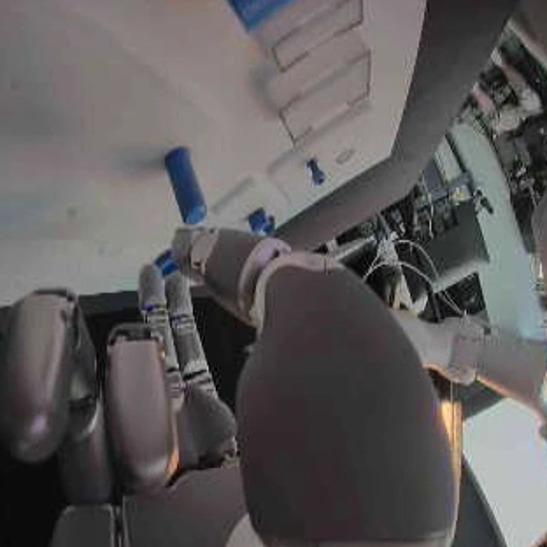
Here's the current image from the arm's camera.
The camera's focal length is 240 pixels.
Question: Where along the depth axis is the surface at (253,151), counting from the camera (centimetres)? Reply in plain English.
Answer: In this image, the depth of the surface at (253,151) is roughly 19.5 centimeters.

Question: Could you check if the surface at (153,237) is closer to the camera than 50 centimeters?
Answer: Yep.

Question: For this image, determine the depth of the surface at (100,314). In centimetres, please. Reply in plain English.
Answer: The surface at (100,314) has a depth from the camera of 31.8 centimeters.

